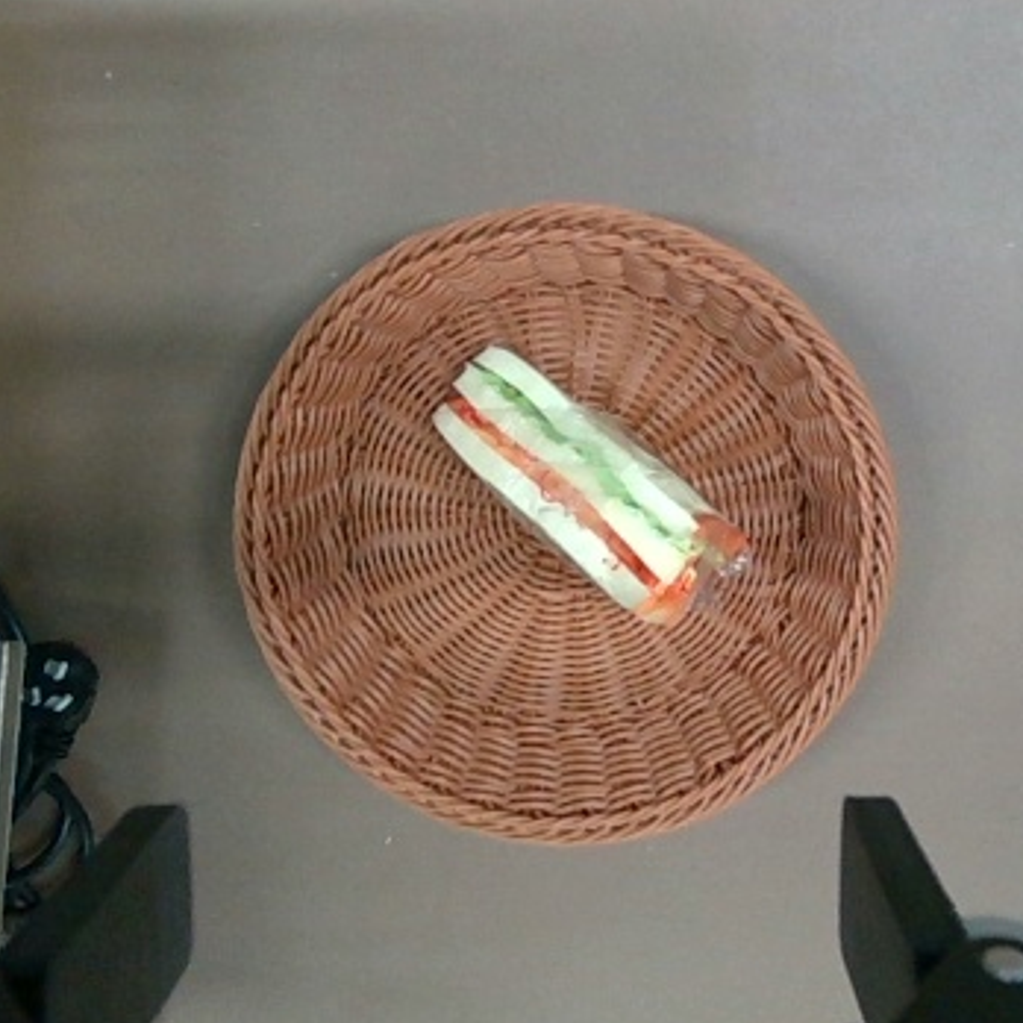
is the basket @ (374, 674) thinner than 100 millimeters across
(a) Yes
(b) No
b
If I'm looking through this camera, how far away is the basket @ (374, 674)?
(a) 302 millimeters
(b) 538 millimeters
(c) 169 millimeters
(d) 961 millimeters
b
